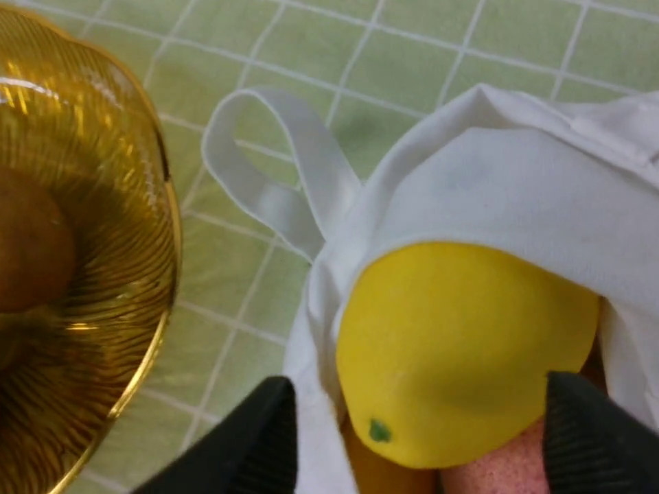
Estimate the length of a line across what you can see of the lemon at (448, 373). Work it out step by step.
Real span ≈ 6.3 cm
Edge pixels: (407, 467), (502, 251)
Span in pixels = sqrt((502 - 407)^2 + (467 - 251)^2) = 236 px
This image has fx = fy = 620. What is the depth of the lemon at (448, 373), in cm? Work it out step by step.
Depth = focal length * real span / span in pixels = 620 * 6.3 / 236 = 16.6 cm
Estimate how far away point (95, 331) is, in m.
0.27
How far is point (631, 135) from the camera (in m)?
0.19
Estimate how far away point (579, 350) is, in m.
0.18
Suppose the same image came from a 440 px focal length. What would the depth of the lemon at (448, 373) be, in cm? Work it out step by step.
Depth = focal length * real span / span in pixels = 440 * 6.3 / 236 = 11.7 cm
